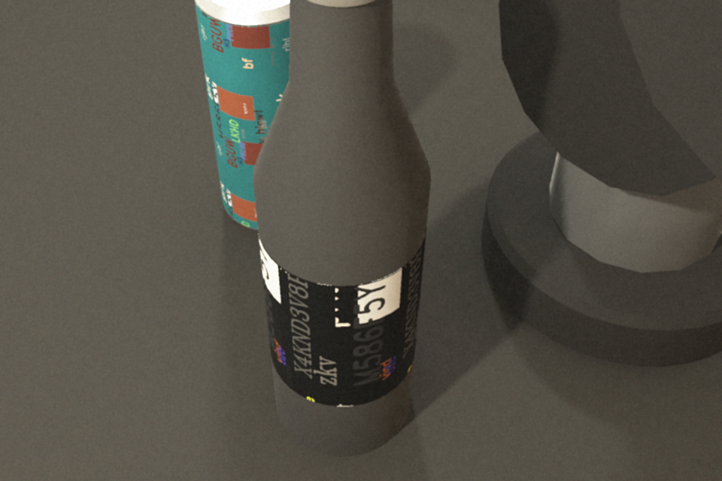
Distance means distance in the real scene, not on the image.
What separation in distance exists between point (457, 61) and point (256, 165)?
299mm

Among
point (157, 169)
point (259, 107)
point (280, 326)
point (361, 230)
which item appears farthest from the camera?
point (157, 169)

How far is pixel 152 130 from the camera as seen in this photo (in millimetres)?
536

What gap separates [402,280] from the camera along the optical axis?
0.324 m

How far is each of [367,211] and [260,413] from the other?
154 millimetres

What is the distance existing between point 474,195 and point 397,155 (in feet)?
0.719

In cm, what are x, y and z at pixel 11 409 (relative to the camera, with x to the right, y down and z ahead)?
(-15.4, 7.4, 41.2)

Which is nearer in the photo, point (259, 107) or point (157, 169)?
point (259, 107)

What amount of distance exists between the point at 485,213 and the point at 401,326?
133 millimetres

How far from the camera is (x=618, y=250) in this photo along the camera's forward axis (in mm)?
418

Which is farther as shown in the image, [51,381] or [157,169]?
[157,169]

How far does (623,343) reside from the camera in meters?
0.416

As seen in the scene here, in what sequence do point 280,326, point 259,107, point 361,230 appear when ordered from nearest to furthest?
point 361,230
point 280,326
point 259,107

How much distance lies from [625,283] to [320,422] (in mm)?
151

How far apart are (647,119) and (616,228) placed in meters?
0.080

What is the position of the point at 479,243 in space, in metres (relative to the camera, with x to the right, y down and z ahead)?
(0.061, 0.002, 0.480)

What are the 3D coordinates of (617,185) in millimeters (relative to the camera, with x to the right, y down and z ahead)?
(101, -22, 368)

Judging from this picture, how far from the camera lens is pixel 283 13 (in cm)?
38.8

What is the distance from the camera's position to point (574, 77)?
355 millimetres

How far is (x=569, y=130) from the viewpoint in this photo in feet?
1.219

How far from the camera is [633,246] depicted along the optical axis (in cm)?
41.3

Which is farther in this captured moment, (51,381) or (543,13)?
(51,381)

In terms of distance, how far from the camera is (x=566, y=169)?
0.420m
